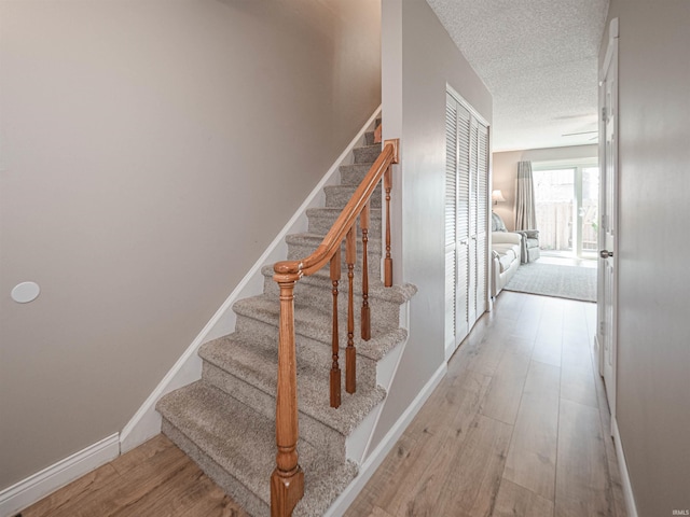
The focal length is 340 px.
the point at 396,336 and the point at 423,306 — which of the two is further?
the point at 423,306

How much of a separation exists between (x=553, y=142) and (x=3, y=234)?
803 centimetres

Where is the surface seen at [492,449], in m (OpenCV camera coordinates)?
(0.74, 0.97, 1.70)

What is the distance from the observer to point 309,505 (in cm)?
119

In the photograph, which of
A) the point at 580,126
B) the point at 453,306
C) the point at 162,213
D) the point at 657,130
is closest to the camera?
the point at 657,130

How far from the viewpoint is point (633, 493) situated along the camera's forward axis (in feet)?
4.20

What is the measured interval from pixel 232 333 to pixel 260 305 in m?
0.28

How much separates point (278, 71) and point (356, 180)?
970mm

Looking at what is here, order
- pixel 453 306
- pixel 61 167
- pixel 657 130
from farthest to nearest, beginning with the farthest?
pixel 453 306, pixel 61 167, pixel 657 130

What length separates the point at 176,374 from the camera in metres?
1.88

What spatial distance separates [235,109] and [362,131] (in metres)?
1.44

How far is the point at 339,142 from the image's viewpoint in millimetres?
2930

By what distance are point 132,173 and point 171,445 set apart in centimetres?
137

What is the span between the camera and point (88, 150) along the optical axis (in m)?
1.45

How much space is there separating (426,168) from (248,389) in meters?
1.61

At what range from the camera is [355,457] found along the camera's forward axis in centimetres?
145

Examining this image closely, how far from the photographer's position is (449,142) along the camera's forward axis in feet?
8.18

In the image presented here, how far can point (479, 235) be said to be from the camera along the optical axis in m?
3.38

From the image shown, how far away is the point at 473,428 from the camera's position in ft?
6.15

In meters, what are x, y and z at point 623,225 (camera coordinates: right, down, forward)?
(1.31, -0.15, 1.58)

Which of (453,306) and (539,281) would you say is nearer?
(453,306)

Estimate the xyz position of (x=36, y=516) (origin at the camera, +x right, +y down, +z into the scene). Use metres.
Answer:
(-1.23, 1.03, 1.34)
